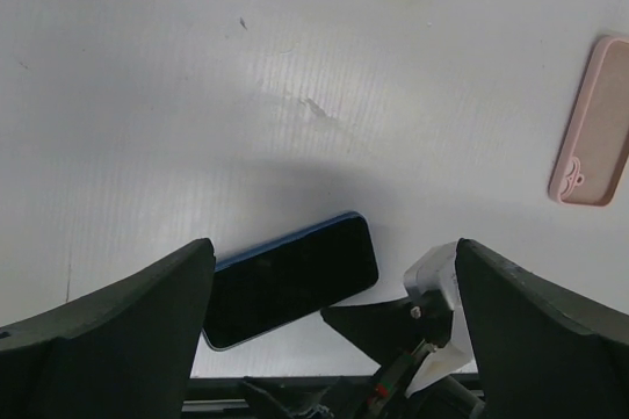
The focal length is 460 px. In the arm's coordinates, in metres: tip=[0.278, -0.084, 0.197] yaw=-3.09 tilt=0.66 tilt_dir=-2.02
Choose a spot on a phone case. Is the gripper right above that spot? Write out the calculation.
Phone case: at (623, 66)
Where the gripper would land: (244, 141)
Offset right in the image ≈ 0.328 m
Offset up in the image ≈ 0.043 m
Image right, in the arm's axes = (cos(yaw), sin(yaw)) = (cos(-3.09), sin(-3.09)) = (-0.999, -0.052)
Image up, in the arm's axes = (-sin(yaw), cos(yaw)) = (0.052, -0.999)
Move = offset right * image right + offset up * image up = 0.328 * (-0.999, -0.052) + 0.043 * (0.052, -0.999) = (-0.325, -0.060) m
Goal = tip + move = (0.278, -0.084) + (-0.325, -0.060) = (-0.047, -0.144) m
Distance to move = sqrt((-0.325)^2 + (-0.060)^2) = 0.330 m
Lined up (within 0.02 m)? 0.330 >= 0.02, so no
